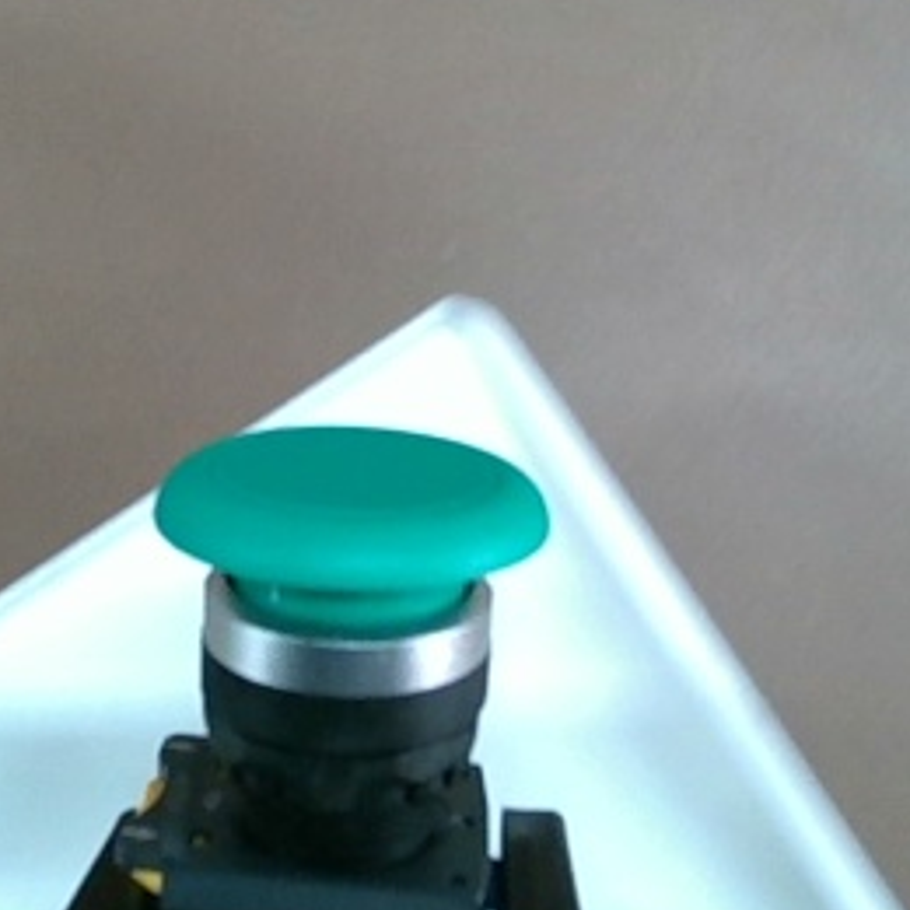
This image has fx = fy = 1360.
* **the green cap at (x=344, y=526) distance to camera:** 12.9 centimeters.
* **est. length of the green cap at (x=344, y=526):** 3.8 centimeters.
